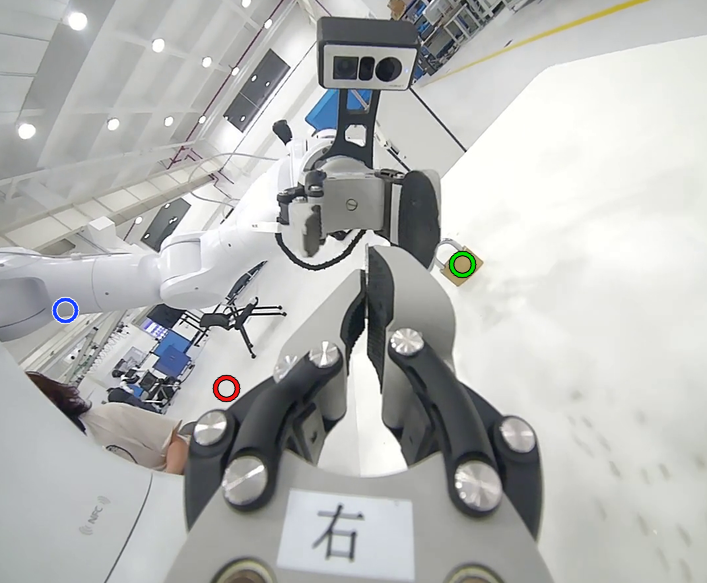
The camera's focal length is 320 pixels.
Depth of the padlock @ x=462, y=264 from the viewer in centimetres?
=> about 39cm
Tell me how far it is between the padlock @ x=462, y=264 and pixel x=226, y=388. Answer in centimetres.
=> about 380cm
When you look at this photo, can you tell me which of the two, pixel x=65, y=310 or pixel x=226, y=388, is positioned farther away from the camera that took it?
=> pixel x=226, y=388
